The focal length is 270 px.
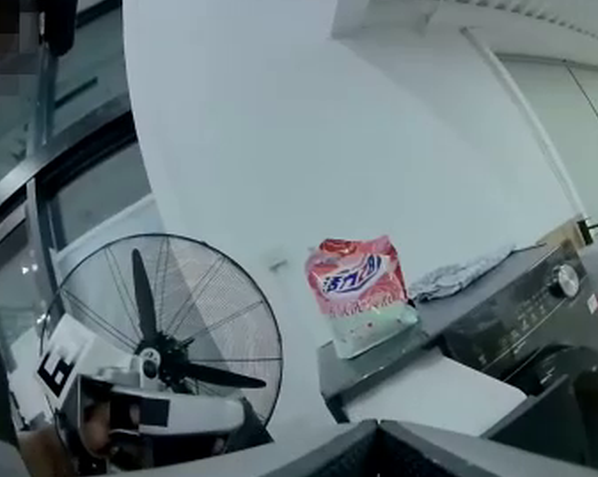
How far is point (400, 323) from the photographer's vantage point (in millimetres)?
457

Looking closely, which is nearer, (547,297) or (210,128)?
(547,297)

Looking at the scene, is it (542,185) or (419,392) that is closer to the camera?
(419,392)

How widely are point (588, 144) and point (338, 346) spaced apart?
122.87 inches

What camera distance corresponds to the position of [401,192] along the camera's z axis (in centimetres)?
124.2

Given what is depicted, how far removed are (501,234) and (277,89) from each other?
4.634 feet

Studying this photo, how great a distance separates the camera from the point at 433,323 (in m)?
0.393

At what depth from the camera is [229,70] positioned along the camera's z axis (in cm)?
141.8

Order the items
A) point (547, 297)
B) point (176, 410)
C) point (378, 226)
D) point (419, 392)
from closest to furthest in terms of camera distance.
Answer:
point (176, 410)
point (419, 392)
point (547, 297)
point (378, 226)

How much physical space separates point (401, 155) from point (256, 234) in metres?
0.810

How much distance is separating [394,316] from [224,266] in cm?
62.3

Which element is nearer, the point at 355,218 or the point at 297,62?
the point at 355,218

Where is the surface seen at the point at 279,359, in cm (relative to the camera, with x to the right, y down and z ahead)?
(-7.6, 37.9, 81.8)

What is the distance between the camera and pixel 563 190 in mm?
1312

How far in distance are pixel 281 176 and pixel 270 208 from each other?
0.158m

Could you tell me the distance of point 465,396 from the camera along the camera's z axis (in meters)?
0.219

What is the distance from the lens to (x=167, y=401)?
0.551 ft

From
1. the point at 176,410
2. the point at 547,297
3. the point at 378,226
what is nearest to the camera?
the point at 176,410

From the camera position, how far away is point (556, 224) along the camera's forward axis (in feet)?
4.033

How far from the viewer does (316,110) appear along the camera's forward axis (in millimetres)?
1353

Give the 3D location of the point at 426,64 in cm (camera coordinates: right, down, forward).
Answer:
(73.4, -116.9, 151.8)

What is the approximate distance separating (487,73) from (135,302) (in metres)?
2.419

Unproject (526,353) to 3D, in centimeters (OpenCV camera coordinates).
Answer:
(37.0, 18.1, 30.8)
